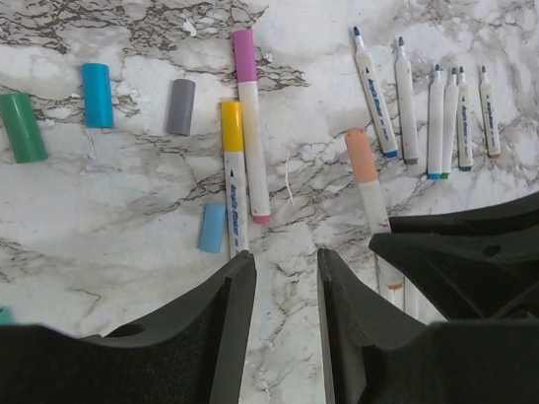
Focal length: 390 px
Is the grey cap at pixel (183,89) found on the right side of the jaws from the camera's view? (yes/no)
no
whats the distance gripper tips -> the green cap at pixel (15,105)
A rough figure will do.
14 cm
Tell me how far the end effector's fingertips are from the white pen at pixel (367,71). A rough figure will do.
21 cm
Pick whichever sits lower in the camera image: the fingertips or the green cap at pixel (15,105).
the fingertips
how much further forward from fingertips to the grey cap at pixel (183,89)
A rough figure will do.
11 cm
